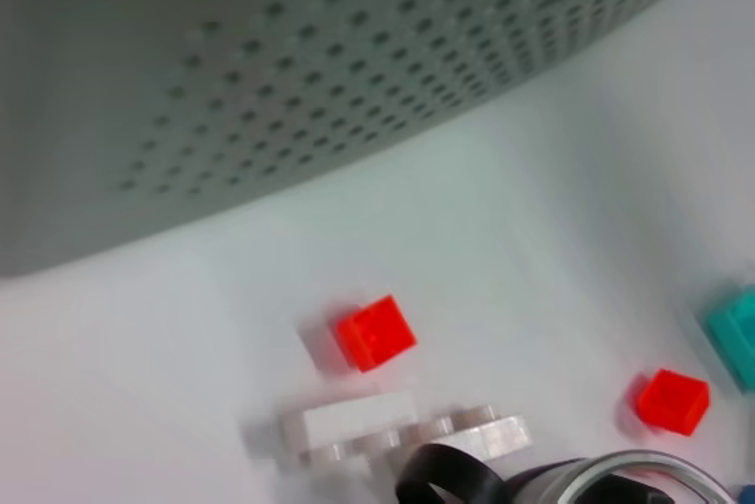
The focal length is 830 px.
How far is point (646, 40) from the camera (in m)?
0.332
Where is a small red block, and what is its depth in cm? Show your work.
Position in the image: (376, 333)
Endpoints: (345, 351), (404, 318)
Size in the image = sqrt((404 - 345)^2 + (351 - 318)^2) = 68 px
True size: about 1.9 cm
Distance from the camera = focal length * true size / size in the image = 830 * 1.9 / 68 = 23.2 cm
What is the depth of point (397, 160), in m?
0.266
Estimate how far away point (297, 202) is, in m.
0.247
